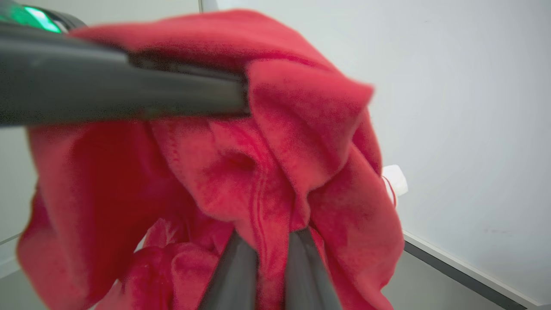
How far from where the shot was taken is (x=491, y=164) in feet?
1.464

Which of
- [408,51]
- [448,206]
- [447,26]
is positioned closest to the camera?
[447,26]

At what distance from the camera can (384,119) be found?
0.583m

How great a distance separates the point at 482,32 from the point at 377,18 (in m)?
0.217

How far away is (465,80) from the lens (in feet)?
1.389

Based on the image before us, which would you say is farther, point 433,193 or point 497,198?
point 433,193

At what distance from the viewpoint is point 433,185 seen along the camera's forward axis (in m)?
0.558

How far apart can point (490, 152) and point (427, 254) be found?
1.135ft

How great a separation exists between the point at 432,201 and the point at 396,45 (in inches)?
16.57

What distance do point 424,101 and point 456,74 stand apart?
0.080 m

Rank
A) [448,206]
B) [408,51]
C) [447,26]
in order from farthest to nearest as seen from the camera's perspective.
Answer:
[448,206] → [408,51] → [447,26]

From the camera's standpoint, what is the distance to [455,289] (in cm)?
53.7

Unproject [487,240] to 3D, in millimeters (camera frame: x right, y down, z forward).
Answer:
(549, 180, 511)

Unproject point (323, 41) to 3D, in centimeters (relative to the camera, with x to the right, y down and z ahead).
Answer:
(14.9, -38.0, 61.7)

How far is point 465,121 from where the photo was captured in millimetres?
452

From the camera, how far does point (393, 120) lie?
1.854 feet

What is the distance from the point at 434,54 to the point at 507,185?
1.089 ft

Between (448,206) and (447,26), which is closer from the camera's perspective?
(447,26)

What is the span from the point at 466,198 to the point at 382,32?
0.461 m

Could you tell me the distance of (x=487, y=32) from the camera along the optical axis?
1.208 ft

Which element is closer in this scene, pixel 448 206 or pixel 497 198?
pixel 497 198

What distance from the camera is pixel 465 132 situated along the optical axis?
46.1cm

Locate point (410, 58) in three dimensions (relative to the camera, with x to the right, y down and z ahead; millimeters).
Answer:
(319, -263, 480)
